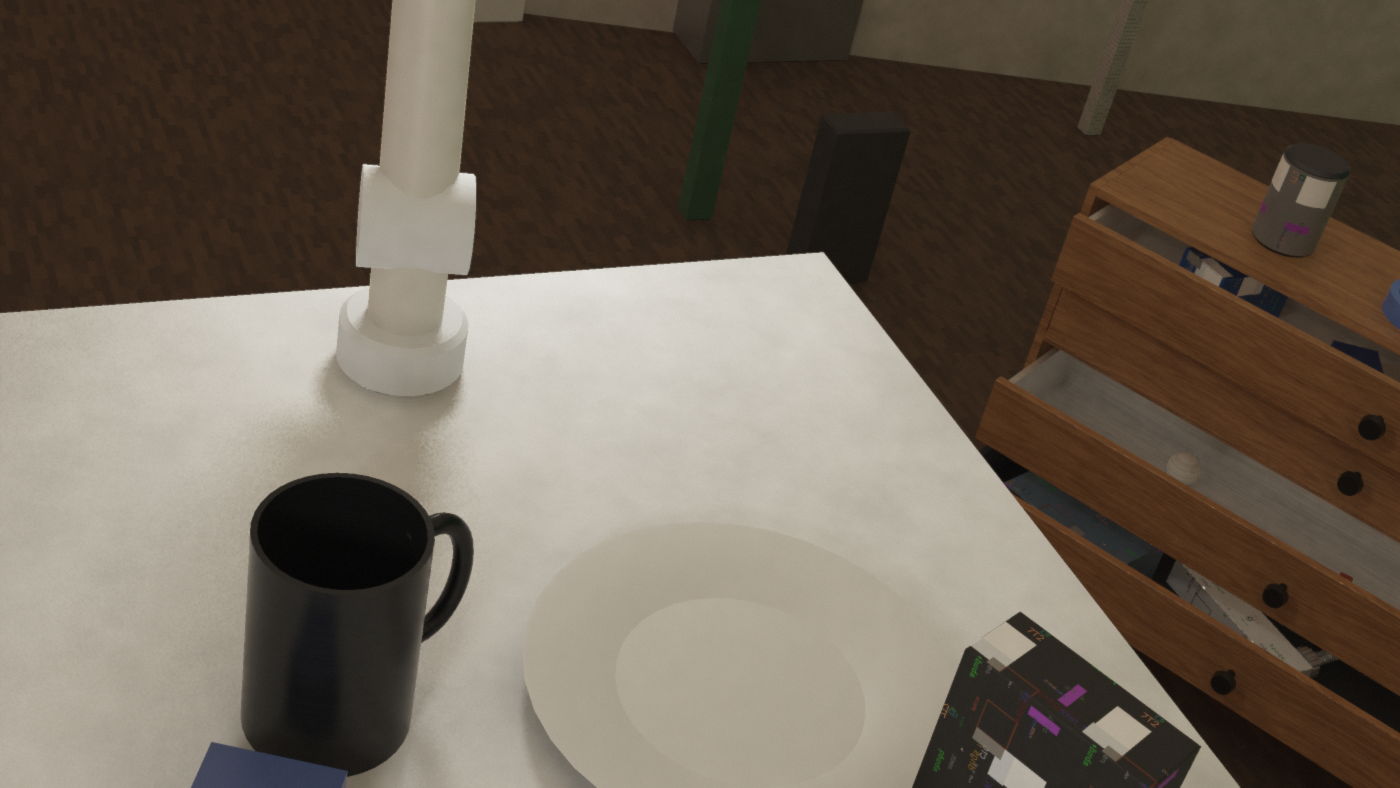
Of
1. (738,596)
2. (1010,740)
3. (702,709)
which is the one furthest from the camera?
(738,596)

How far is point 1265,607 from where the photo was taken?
6.588 feet

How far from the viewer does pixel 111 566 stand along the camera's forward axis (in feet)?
2.923

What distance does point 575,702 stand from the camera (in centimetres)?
86.1

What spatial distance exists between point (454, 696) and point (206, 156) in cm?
206.6

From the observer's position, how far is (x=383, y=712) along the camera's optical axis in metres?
0.801

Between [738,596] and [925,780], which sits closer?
[925,780]

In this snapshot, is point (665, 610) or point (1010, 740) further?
point (665, 610)

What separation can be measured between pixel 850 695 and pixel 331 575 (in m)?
0.265

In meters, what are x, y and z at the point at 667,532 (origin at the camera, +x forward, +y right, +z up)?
(0.966, -0.017, -0.074)

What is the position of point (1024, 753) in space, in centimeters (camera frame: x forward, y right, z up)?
(70.3, 12.6, -14.0)

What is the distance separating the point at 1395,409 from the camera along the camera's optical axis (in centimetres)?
188.9

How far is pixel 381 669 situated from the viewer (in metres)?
0.782

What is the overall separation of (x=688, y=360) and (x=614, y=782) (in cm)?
35.9

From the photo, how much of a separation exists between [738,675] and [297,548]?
0.231m

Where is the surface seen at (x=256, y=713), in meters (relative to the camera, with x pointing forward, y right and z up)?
(0.803, -0.197, -0.142)

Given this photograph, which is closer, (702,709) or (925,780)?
(925,780)

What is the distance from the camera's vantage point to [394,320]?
40.22 inches

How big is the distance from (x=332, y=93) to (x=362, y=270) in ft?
1.700

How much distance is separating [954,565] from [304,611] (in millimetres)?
403

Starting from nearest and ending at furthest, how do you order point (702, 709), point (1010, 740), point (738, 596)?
point (1010, 740)
point (702, 709)
point (738, 596)

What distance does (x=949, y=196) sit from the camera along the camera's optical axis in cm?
310.3

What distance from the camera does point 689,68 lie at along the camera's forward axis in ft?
10.847
